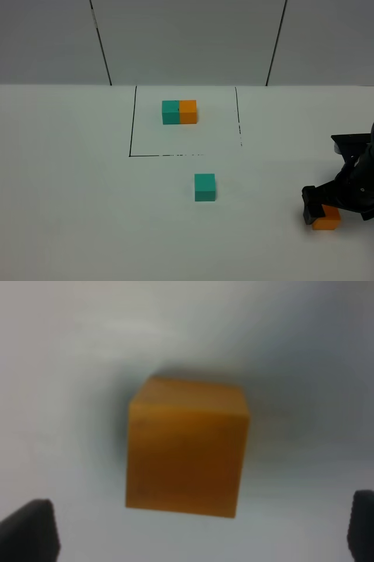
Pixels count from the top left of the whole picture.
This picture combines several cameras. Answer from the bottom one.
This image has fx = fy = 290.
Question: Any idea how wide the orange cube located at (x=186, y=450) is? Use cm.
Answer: 5 centimeters.

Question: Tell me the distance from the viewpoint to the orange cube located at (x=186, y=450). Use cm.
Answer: 12 centimeters.

